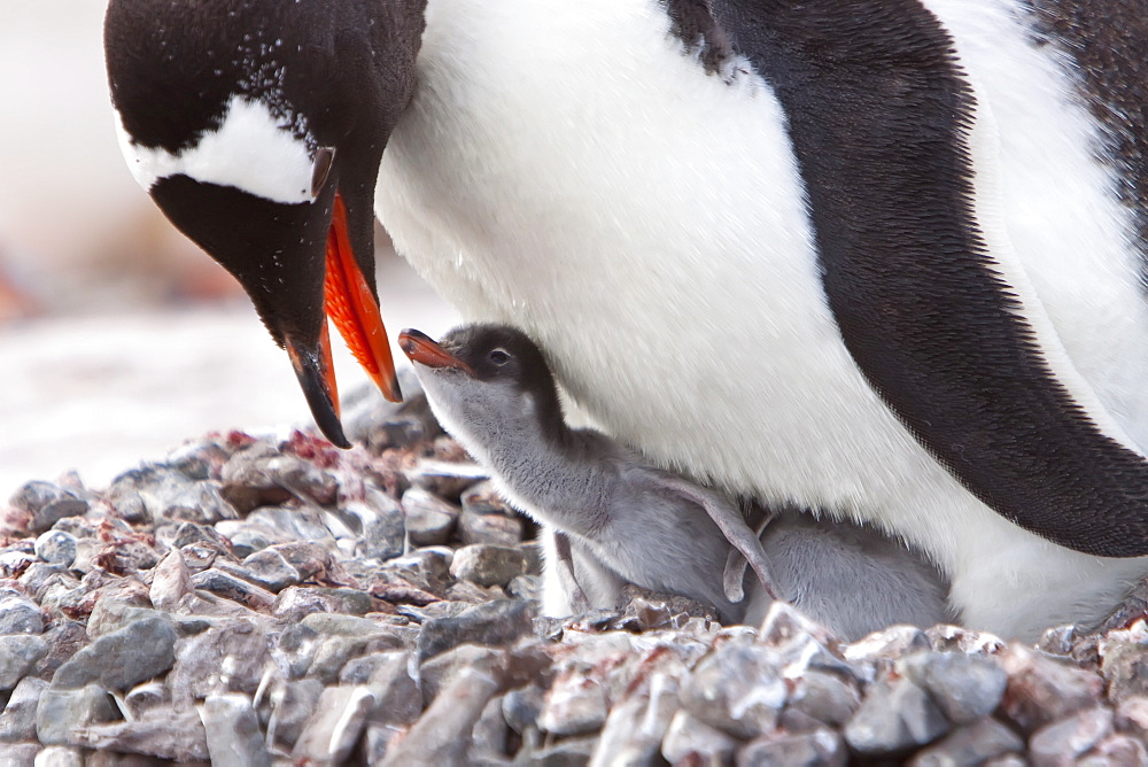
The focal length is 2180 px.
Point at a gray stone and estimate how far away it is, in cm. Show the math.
Position in the image: (122, 656)
Edges: (52, 684), (176, 635)
Span in pixels = sqrt((176 - 52)^2 + (684 - 635)^2) = 133 px
True span ≈ 4.6 cm
Depth = focal length * true span / span in pixels = 2180 * 4.6 / 133 = 75.4 cm
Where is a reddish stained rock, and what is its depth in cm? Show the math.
Position in the image: (1045, 688)
Edges: (1008, 682), (1100, 696)
Span in pixels = sqrt((1100 - 1008)^2 + (696 - 682)^2) = 93 px
True span ≈ 2.7 cm
Depth = focal length * true span / span in pixels = 2180 * 2.7 / 93 = 63.3 cm
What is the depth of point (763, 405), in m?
0.841
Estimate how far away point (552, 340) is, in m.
0.875
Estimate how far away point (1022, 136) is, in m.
0.829
